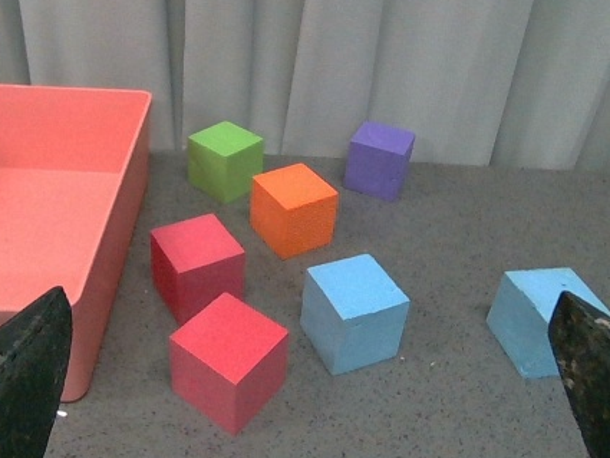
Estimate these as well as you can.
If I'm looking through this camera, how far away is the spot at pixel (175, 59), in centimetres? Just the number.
65.0
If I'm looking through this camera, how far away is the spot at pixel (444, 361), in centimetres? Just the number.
47.1
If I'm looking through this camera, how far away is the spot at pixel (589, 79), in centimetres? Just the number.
68.1
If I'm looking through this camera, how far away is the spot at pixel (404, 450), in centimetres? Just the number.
40.0
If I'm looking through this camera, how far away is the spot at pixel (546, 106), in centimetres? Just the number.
71.5
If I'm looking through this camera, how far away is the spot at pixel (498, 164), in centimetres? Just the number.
76.9
